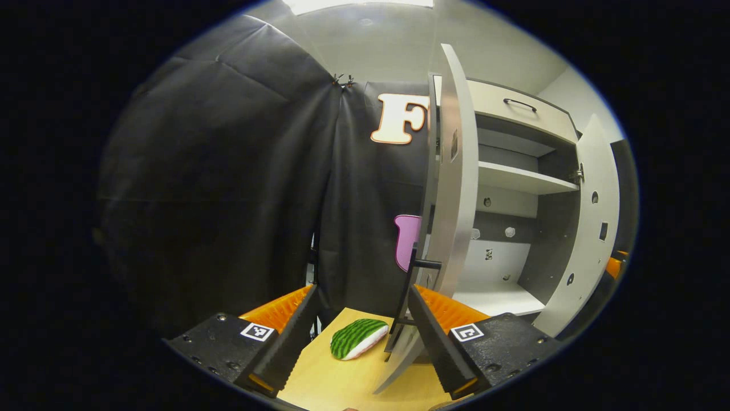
- Compute the depth of point (417, 182) in camera coordinates.
- 0.651 metres
- From the camera, how far is point (311, 219)?
- 0.597 metres
- Identify whichever of point (247, 244) and point (324, 317) lies farther from the camera.
- point (324, 317)
- Do you think point (433, 160) or point (371, 327) is closer to the camera?
- point (433, 160)
- Looking at this photo, what's the depth of point (515, 220)?
- 0.519 metres
